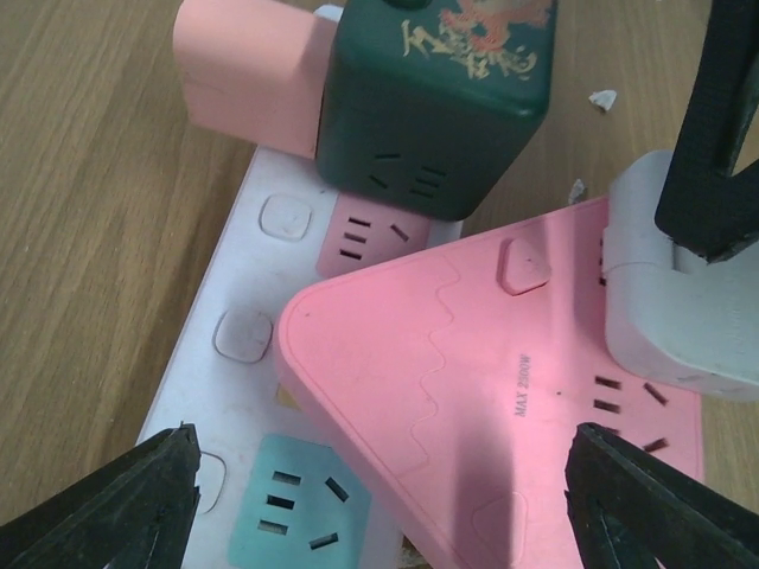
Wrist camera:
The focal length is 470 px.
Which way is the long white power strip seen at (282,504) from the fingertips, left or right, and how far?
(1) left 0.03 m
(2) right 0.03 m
1
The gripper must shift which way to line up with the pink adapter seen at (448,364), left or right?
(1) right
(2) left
1
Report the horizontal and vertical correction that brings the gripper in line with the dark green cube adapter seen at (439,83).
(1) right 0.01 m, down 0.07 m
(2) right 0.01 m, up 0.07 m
2
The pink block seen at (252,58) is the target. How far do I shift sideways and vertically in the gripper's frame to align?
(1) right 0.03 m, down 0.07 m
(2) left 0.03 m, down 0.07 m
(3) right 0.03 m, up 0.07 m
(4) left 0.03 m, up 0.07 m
4
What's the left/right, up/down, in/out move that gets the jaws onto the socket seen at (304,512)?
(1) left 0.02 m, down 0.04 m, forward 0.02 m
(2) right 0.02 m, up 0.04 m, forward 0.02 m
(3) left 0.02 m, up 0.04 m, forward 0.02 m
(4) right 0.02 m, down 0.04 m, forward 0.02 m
1
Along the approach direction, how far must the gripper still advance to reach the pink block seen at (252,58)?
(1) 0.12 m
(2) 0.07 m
2
